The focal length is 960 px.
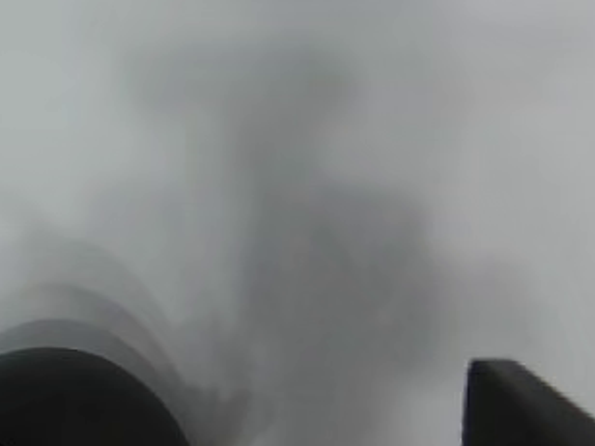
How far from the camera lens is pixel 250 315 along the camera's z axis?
0.381m

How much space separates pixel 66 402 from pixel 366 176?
0.453ft

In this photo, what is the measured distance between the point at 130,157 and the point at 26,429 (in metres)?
0.131

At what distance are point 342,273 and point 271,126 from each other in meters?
0.065

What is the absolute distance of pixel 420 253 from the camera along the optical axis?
360mm

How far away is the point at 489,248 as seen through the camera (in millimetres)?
352

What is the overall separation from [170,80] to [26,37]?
0.253 ft

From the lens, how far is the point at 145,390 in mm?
357

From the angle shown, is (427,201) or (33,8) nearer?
(427,201)

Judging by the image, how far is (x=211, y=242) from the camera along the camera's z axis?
388 mm

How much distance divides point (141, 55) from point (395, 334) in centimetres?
15.6

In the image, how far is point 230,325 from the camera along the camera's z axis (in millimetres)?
384

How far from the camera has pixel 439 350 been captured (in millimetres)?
354

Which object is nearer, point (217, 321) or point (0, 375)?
point (0, 375)

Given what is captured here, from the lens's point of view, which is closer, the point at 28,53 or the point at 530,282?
the point at 530,282

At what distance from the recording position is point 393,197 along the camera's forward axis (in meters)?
0.366

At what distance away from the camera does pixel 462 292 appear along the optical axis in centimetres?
35.3

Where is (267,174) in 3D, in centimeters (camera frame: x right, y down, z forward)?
(-1.2, -1.9, 38.3)

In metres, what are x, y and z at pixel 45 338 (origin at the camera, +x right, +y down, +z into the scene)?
(-0.106, 0.049, 0.403)

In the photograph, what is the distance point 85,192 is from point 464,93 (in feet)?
0.526

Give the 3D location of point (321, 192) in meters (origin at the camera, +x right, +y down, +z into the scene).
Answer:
(0.009, -0.012, 0.376)
